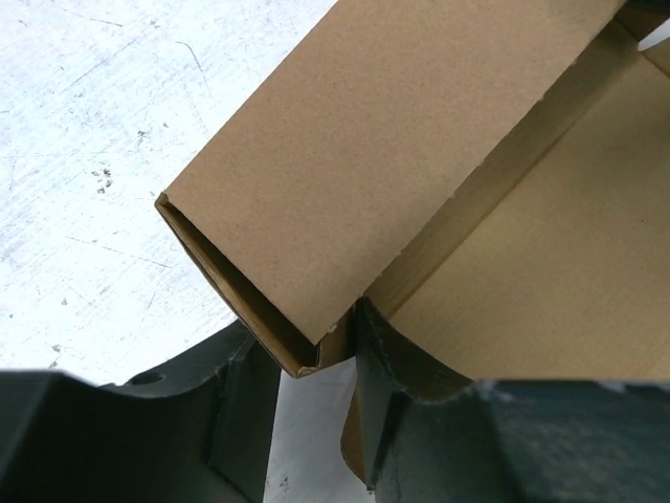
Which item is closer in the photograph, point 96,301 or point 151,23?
point 96,301

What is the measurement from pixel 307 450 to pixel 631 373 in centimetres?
13.8

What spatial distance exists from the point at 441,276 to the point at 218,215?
11.8 centimetres

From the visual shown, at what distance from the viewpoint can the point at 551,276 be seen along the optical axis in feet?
0.572

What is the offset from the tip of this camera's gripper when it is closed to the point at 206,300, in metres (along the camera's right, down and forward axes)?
(-0.049, 0.002, 0.026)

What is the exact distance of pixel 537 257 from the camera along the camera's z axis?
17.6 cm

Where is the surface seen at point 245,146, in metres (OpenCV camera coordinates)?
(-0.018, -0.022, 0.083)

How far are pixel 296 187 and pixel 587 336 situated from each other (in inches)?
6.07

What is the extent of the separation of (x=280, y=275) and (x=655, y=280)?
17.8 cm

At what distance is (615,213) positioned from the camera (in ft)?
0.591

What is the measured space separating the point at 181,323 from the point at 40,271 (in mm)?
67

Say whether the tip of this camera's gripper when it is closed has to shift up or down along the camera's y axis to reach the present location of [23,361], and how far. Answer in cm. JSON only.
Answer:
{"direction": "down", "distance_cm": 2.7}

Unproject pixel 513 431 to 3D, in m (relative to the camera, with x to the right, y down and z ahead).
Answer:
(0.014, 0.013, 0.031)

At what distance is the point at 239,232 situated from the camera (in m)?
0.081

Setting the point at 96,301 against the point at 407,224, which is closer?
the point at 407,224

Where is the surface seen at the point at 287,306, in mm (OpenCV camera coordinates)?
(-8, 9, 76)

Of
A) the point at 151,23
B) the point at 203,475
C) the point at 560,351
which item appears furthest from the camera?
the point at 151,23

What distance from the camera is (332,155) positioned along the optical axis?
0.259 feet

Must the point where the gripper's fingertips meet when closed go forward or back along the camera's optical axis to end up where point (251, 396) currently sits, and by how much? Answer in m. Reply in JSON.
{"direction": "back", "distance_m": 0.063}

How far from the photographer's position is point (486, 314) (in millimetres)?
173

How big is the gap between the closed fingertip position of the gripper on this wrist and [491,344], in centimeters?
7.7

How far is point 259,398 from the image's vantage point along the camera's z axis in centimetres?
9.4

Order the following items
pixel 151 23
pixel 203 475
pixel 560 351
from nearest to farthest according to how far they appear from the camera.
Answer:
pixel 203 475 → pixel 560 351 → pixel 151 23

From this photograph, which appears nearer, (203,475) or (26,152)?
(203,475)

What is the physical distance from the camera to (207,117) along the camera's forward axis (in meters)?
0.189

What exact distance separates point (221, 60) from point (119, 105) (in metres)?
0.052

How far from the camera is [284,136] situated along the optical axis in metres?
0.081
